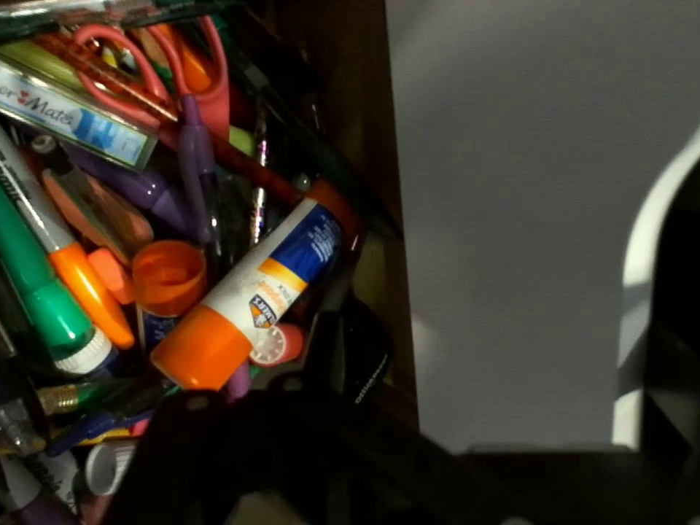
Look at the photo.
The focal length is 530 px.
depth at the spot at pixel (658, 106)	11.7 cm.
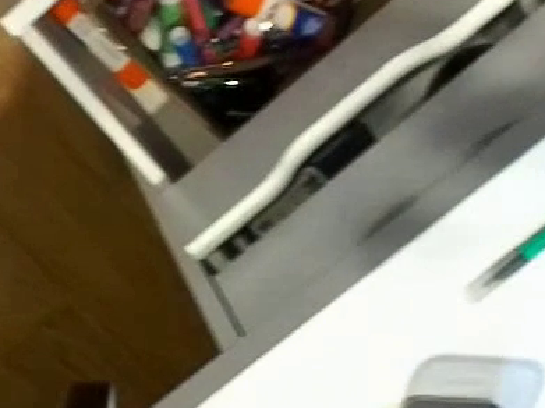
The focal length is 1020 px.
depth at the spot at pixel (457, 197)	66.9 cm.
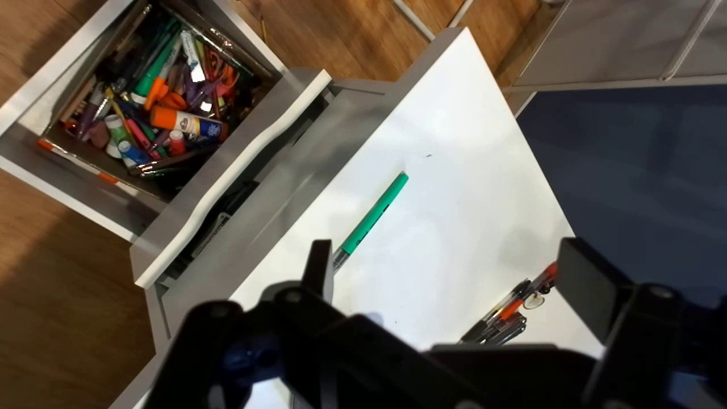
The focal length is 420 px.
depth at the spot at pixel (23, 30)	77.7 cm.
